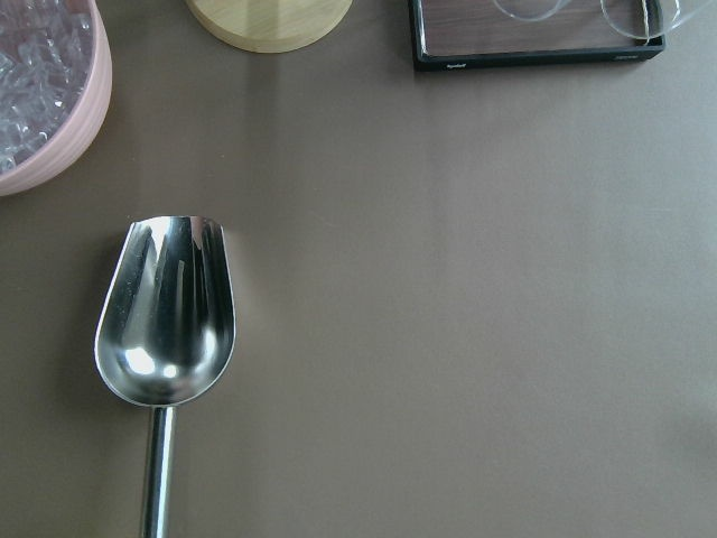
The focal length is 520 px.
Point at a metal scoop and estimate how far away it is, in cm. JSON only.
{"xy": [165, 331], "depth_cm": 38.7}
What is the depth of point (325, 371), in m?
0.410
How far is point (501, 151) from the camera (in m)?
0.437
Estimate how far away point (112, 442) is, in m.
0.396
